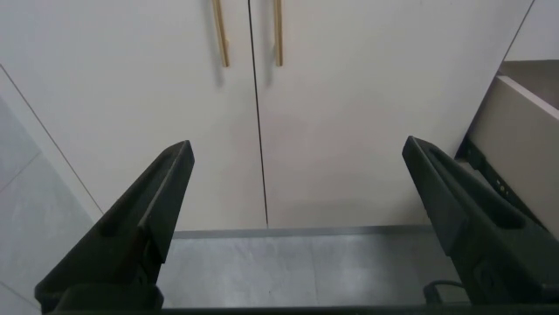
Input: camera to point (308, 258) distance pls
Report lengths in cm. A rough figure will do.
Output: 74 centimeters.
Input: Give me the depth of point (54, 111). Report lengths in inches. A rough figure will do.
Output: 18 inches.
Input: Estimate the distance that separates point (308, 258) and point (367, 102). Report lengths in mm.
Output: 442 millimeters.
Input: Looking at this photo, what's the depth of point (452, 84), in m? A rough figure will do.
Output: 0.45 meters.
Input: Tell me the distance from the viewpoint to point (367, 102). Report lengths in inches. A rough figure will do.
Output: 18 inches.
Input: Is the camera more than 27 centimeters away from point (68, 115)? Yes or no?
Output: Yes.
